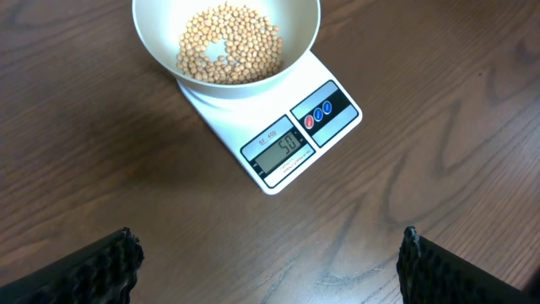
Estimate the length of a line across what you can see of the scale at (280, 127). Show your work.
Real size ≈ 15.1 cm
Edges: (222, 142), (320, 62)
Size in the image = √((320 − 222)² + (142 − 62)²) = 127 px
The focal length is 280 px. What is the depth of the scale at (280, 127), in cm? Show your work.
Depth = focal length × real size ÷ size in the image = 280 × 15.1 ÷ 127 = 33.3 cm
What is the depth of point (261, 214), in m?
0.295
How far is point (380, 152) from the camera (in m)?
0.329
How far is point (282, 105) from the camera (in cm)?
31.0
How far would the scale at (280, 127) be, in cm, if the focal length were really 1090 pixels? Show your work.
Depth = focal length × real size ÷ size in the image = 1090 × 15.1 ÷ 127 = 129.6 cm
